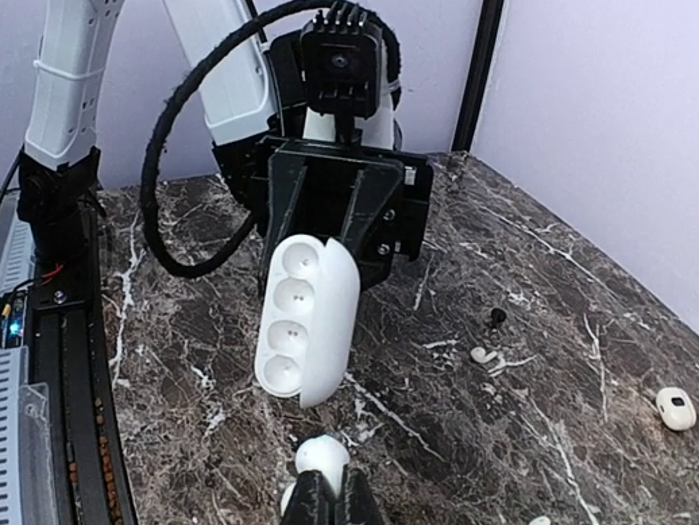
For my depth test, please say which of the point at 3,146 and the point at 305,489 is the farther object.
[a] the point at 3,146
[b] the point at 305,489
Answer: [a]
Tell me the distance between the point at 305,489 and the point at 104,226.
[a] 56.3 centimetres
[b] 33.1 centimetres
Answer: [a]
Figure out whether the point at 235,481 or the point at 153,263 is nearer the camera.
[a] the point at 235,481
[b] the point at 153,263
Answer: [a]
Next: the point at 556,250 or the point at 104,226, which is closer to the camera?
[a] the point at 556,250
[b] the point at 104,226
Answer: [b]
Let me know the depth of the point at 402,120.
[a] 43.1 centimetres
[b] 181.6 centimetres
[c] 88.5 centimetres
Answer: [c]
